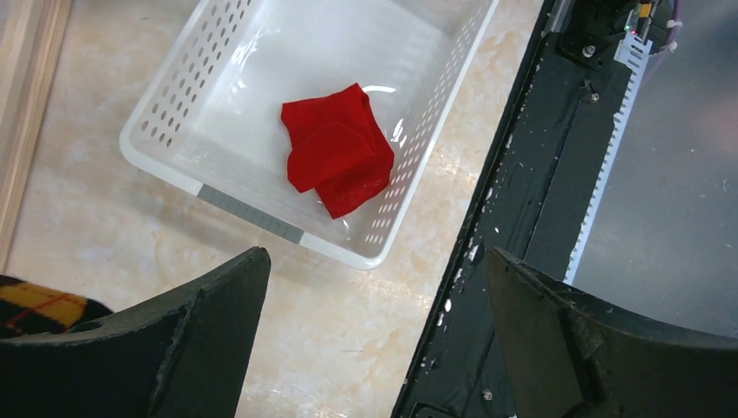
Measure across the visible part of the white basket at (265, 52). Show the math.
Actual size ≈ 20.6 cm
Edges: (184, 29), (436, 139)
Size in the image = sqrt((436 - 184)^2 + (139 - 29)^2) = 275 px
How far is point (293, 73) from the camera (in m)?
0.367
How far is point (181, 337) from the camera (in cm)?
8.4
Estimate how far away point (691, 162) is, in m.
0.454
